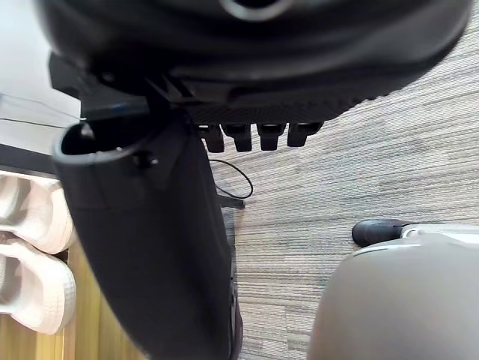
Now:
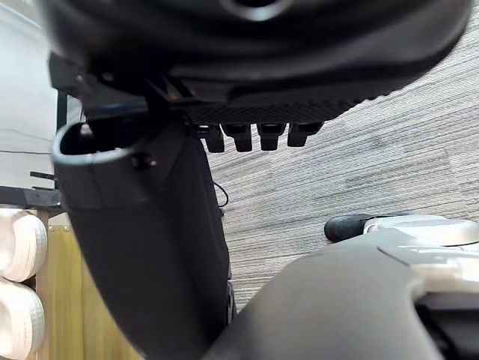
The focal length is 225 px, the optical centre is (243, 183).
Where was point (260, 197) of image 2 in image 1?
[284, 192]
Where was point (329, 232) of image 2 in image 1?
[357, 235]
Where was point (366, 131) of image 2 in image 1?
[407, 133]
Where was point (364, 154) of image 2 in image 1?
[403, 157]
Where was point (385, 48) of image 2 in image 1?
on the gripper
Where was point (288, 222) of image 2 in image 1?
[313, 220]
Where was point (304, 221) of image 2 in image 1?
[331, 221]
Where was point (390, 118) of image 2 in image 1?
[435, 122]
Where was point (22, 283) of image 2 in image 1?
[55, 255]
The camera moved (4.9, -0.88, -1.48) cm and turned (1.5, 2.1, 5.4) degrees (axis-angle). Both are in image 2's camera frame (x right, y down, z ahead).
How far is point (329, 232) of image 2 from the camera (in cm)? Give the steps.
In image 1: (357, 235)
Lens distortion: small
Without the rotation = (357, 235) rotated by (-1.5, -2.1, -5.4) degrees = (352, 230)
Parallax in x = 352 - 329 = 23 px
Pixels from centre = 352 - 243 = 109 px
Depth = (focal length * move right - pixels from centre * move ahead) / parallax = (225 * 4.9 - 109 * (-1.48)) / 23 = (1102.5 - (-161.32)) / 23 = 1263.82 / 23 = 54.9 cm
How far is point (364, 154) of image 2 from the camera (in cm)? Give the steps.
In image 1: (403, 157)
Lens distortion: small
Without the rotation = (403, 157) rotated by (-1.5, -2.1, -5.4) degrees = (388, 149)
Parallax in x = 388 - 364 = 24 px
Pixels from centre = 388 - 243 = 145 px
Depth = (focal length * move right - pixels from centre * move ahead) / parallax = (225 * 4.9 - 145 * (-1.48)) / 24 = (1102.5 - (-214.6)) / 24 = 1317.1 / 24 = 54.9 cm
